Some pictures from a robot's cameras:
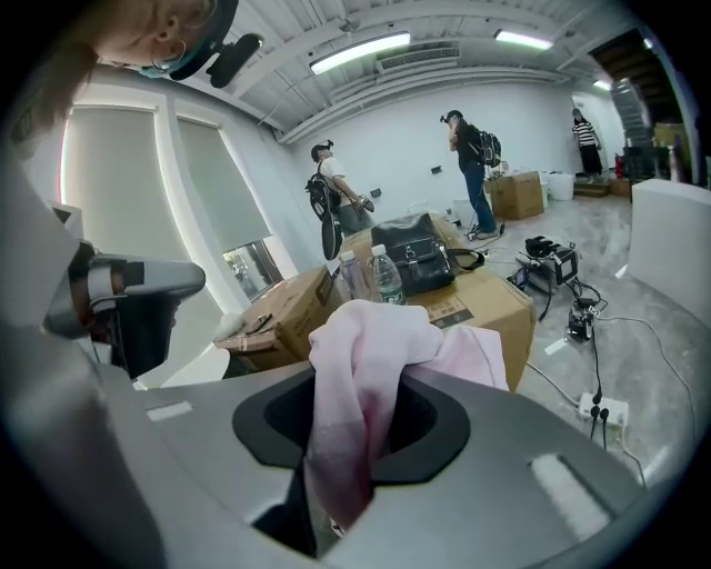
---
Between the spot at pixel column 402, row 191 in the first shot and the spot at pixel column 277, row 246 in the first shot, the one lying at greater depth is the spot at pixel column 402, row 191 in the first shot.
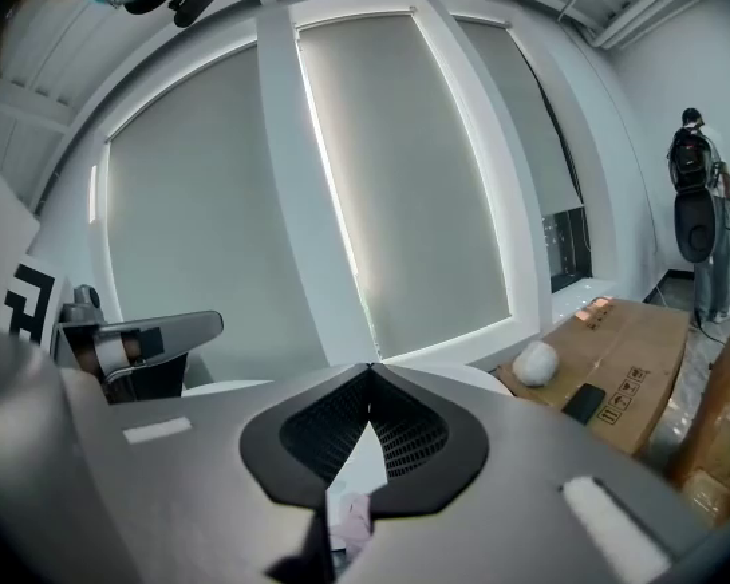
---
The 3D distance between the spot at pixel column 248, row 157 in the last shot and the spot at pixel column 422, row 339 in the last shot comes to 129 cm.
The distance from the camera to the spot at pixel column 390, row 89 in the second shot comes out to 74 cm.
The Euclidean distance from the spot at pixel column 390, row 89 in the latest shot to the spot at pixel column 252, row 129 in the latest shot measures 75 cm.
